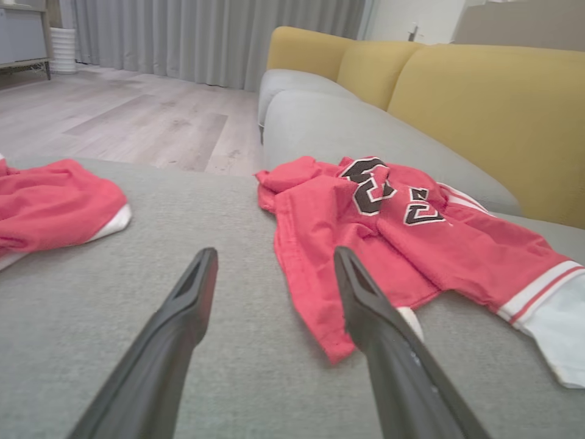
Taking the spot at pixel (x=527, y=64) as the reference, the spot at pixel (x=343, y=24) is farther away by 2481 millimeters.
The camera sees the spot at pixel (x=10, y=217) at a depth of 222 millimeters.
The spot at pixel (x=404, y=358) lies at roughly 65 millimeters from the camera.
